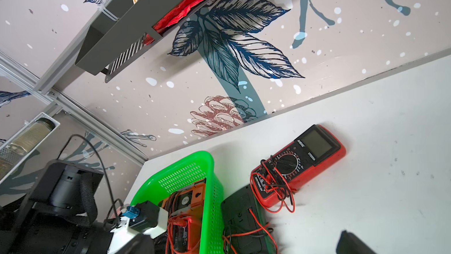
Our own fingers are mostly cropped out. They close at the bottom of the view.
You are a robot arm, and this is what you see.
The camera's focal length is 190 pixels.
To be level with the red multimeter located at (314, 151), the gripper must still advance 0.263 metres.
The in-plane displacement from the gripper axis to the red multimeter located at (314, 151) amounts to 0.137 metres to the right and 0.116 metres down.
